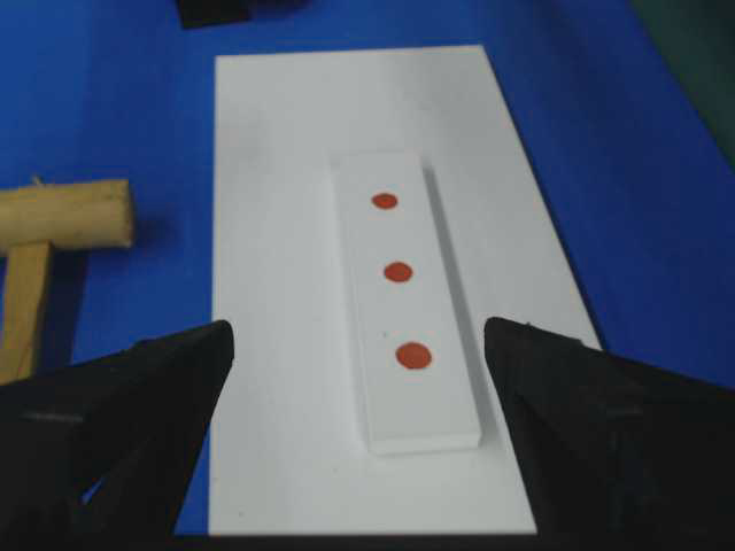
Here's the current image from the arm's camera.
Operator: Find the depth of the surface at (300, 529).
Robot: 0.345 meters
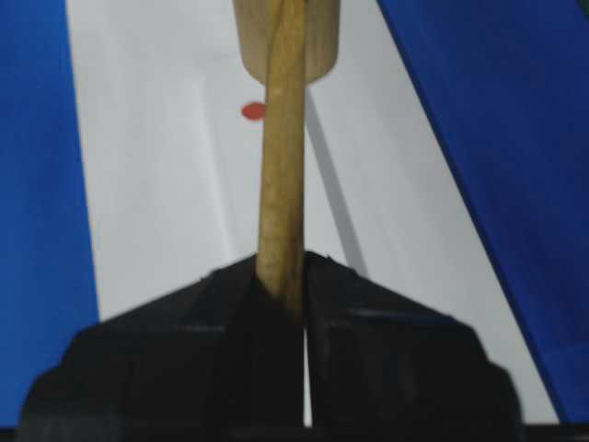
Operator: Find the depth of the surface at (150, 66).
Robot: 0.421 meters
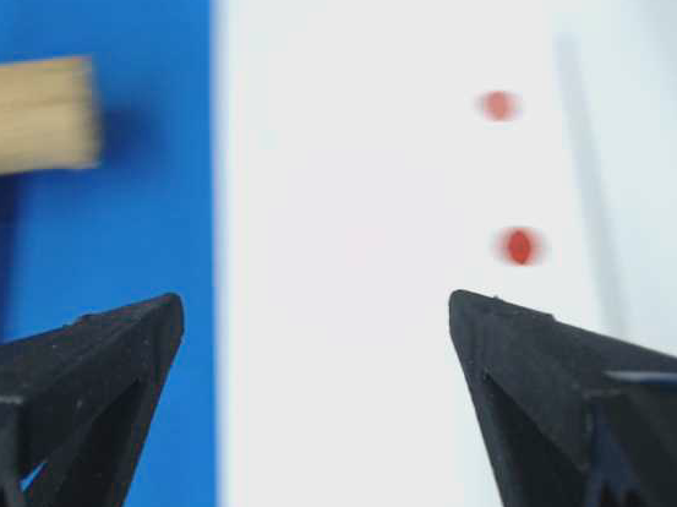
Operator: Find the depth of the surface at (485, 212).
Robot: 0.309 meters
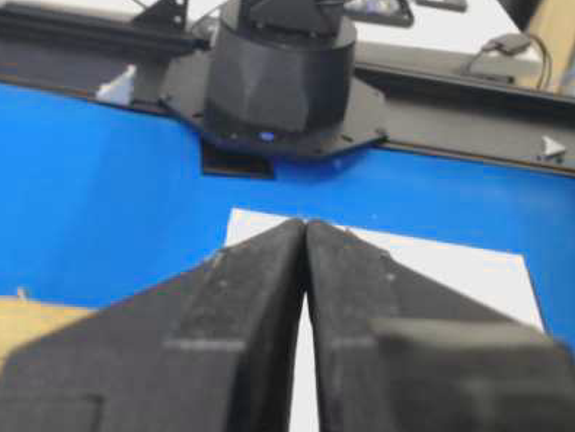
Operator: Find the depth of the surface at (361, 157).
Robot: 0.771 meters
